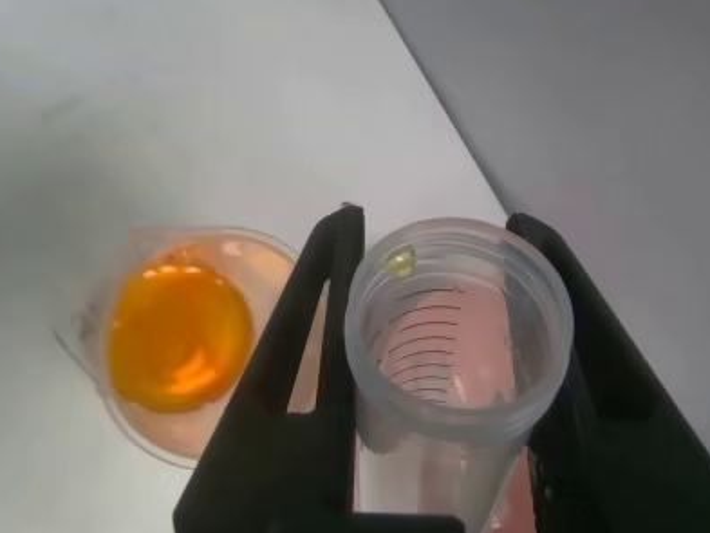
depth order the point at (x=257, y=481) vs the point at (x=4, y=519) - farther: the point at (x=4, y=519)
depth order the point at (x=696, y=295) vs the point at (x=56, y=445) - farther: the point at (x=696, y=295)
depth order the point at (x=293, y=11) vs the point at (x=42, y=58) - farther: the point at (x=293, y=11)
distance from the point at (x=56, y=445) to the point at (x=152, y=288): 0.079 m
